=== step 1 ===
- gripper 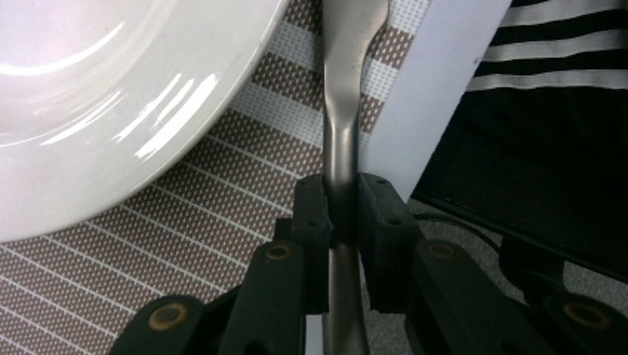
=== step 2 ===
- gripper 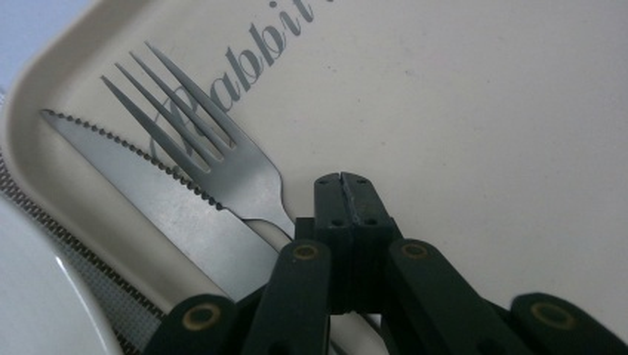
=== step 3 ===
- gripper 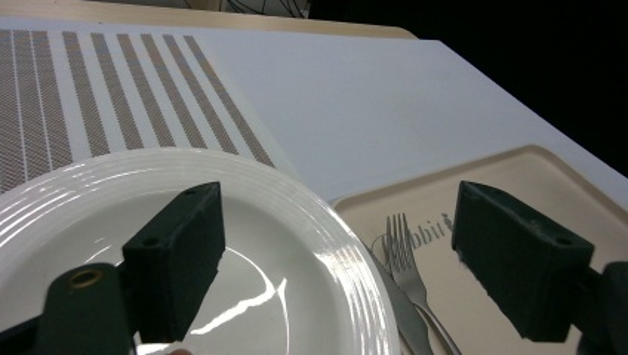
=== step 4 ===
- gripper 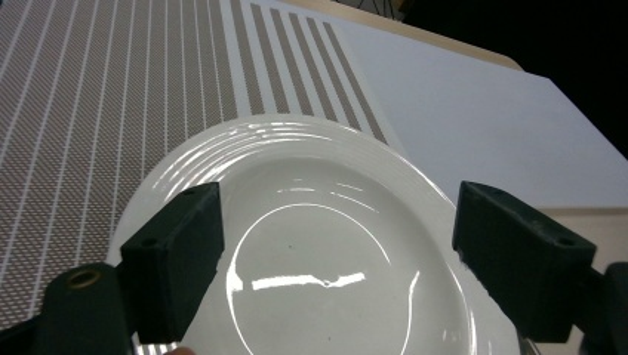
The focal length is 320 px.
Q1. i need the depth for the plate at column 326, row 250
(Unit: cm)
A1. 19.9 centimetres

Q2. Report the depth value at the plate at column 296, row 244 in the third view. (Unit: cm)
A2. 20.0 centimetres

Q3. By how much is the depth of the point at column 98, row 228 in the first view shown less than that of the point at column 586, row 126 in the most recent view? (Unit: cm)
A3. 44.8 centimetres

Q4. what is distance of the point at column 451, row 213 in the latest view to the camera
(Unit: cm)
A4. 22.2 centimetres

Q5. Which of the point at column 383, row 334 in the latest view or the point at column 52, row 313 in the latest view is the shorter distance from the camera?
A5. The point at column 52, row 313 in the latest view

